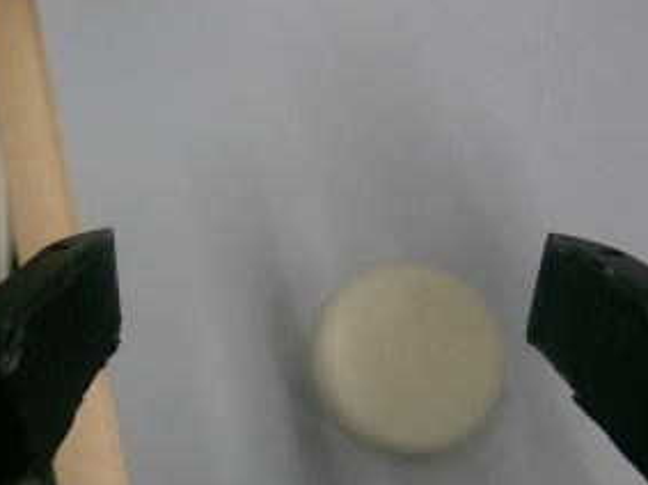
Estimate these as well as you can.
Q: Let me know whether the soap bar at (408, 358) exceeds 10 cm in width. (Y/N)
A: N
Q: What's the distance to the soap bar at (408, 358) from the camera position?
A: Estimated at 0.163 m.
